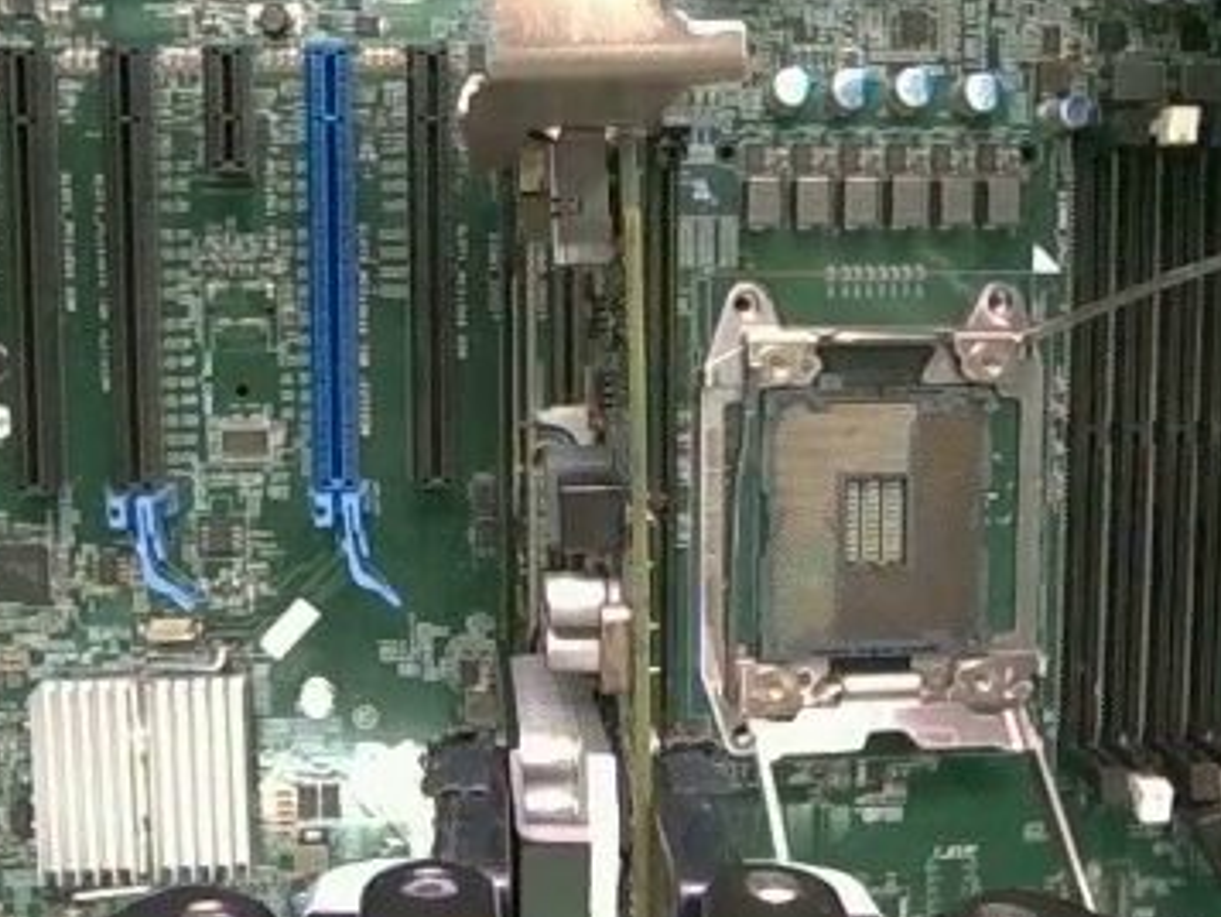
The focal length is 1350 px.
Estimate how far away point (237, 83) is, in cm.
26.9
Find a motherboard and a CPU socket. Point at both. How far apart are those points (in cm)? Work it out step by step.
Motherboard: at (193, 542), depth ≈ 28.3 cm
CPU socket: at (870, 521), depth ≈ 29.2 cm
Gap in the image plane ≈ 14.5 cm
Depth gap = 29.2 − 28.3 = 0.9 cm
Distance = √(gap in the image plane² + depth gap²) = √(14.5² + 0.9²) = 14.5 cm
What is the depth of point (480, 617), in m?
0.289
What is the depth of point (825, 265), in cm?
28.8
